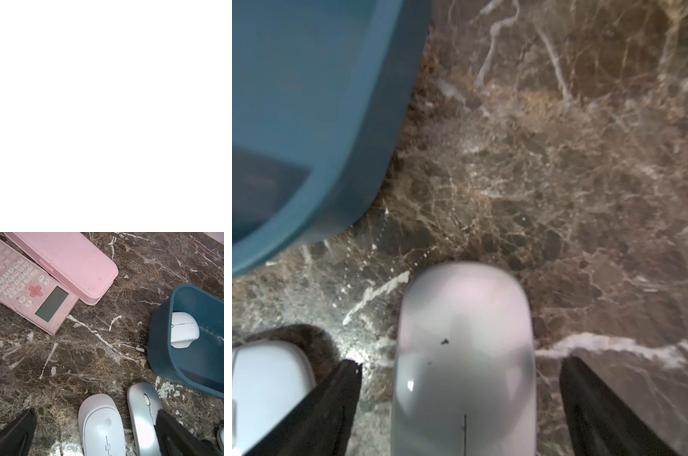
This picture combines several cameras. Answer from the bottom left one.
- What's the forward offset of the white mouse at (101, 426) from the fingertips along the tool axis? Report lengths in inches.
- 1.5in.
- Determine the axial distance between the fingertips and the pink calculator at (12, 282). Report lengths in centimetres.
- 14.4cm.
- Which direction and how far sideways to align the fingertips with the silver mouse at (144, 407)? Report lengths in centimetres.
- 7.6cm to the right.
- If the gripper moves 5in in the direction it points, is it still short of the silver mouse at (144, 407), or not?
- No.
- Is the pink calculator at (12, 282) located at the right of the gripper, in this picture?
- No.
